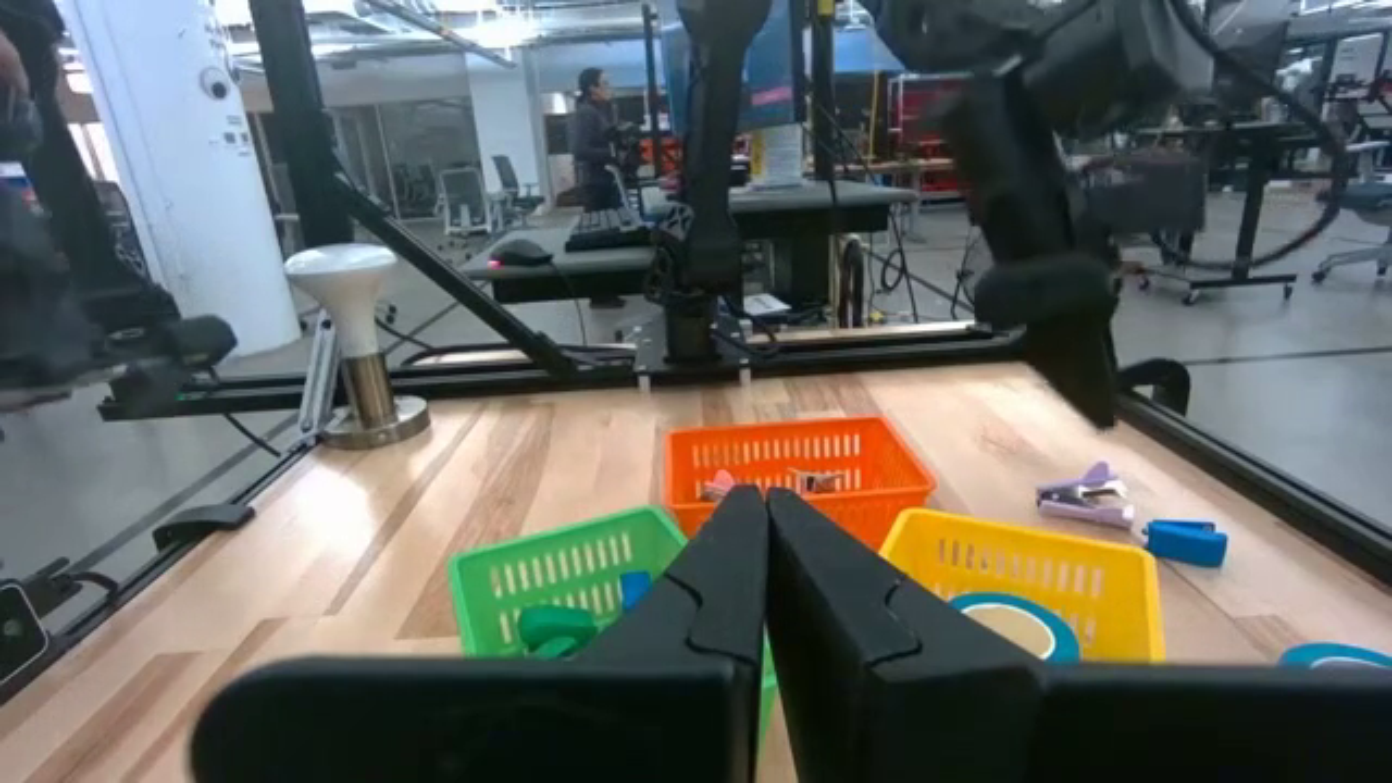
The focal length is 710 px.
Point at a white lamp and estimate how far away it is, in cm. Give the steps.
Position in the image: (336, 272)
Edges: (336, 246), (378, 444)
Size in the image = √((378 − 336)² + (444 − 246)²) = 202 px
Physical size ≈ 18.0 cm
Depth = focal length × physical size / size in the image = 710 × 18.0 / 202 = 63.3 cm
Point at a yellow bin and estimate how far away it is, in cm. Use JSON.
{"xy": [1084, 577], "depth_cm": 32.9}
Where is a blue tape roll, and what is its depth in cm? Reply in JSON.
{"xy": [1060, 634], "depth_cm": 31.2}
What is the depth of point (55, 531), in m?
2.063
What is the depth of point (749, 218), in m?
1.158
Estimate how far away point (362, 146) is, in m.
3.879
